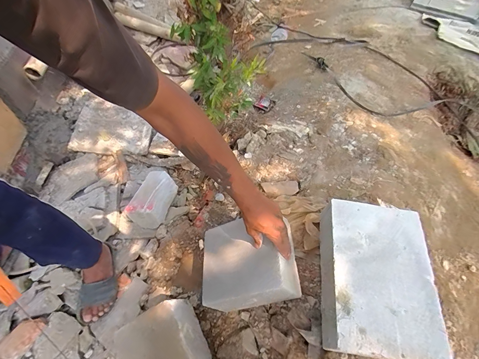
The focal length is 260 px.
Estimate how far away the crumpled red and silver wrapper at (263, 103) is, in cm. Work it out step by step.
Edges: (254, 103), (269, 109)
True size ≈ 7.4 cm
Size in the image = √((269 − 254)² + (109 − 103)²) = 16 px
Depth = focal length × true size / size in the image = 260 × 7.4 / 16 = 120.2 cm
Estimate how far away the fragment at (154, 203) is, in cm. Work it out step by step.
Edges: (169, 175), (136, 224)
True size ≈ 21.9 cm
Size in the image = √((169 − 136)² + (224 − 175)²) = 59 px
Depth = focal length × true size / size in the image = 260 × 21.9 / 59 = 96.5 cm
